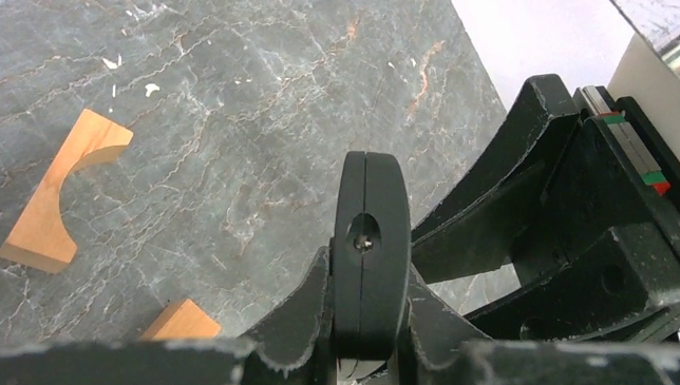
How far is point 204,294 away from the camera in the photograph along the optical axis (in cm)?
26.9

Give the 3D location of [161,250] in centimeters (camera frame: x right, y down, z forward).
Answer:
(-9.9, 3.3, 26.1)

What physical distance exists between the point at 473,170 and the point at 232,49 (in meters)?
0.238

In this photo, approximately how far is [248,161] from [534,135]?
8.54 inches

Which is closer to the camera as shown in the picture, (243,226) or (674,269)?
(674,269)

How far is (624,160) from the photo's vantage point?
0.399ft

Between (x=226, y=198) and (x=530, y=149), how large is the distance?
206 mm

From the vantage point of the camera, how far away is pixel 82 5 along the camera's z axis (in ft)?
0.913

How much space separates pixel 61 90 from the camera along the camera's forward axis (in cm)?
25.5

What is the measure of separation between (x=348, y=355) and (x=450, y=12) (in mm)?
642

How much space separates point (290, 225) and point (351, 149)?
103 millimetres

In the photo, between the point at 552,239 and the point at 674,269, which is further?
the point at 552,239

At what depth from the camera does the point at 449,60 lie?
0.583 meters

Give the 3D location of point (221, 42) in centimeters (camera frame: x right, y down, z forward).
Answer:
(-8.6, -10.9, 33.9)

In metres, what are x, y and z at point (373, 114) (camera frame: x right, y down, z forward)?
(0.032, -0.074, 0.434)

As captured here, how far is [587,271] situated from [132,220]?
22.7 cm

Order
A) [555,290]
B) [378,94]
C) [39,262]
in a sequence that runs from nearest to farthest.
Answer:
[555,290]
[39,262]
[378,94]

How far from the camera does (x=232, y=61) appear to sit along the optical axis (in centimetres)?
34.0

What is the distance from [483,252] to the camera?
192 mm

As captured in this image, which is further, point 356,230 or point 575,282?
point 575,282

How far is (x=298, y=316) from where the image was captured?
3.61 inches

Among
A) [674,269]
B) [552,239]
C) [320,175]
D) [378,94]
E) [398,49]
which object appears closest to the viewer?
[674,269]

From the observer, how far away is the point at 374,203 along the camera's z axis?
7.9cm
